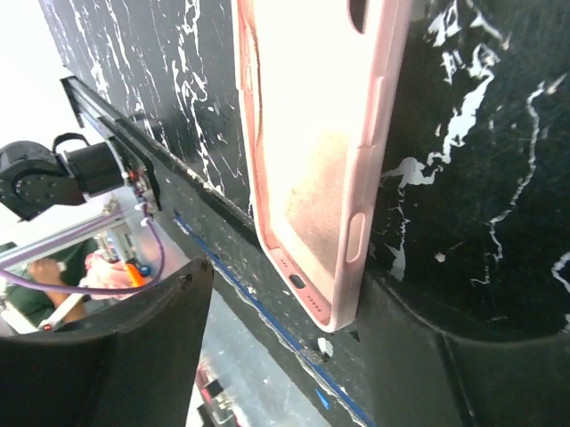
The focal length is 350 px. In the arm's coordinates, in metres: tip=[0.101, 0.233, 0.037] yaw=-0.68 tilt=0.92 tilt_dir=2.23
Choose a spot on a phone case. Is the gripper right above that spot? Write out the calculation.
Phone case: at (317, 77)
Where the gripper would land: (303, 251)
Error right in the picture ≈ -0.001 m
Error up in the picture ≈ 0.074 m
Picture right, in the arm's axes = (cos(yaw), sin(yaw)) = (cos(-0.68), sin(-0.68)) = (0.778, -0.629)
Picture up, in the arm's axes = (-sin(yaw), cos(yaw)) = (0.629, 0.778)
Move = error right × picture right + error up × picture up = -0.001 × (0.778, -0.629) + 0.074 × (0.629, 0.778) = (0.046, 0.058) m
New position = tip + move = (0.101, 0.233) + (0.046, 0.058) = (0.147, 0.291) m
Distance to move = √(0.046² + 0.058²) = 0.074 m
Lined up (within 0.02 m)? 0.074 ≥ 0.02, so no
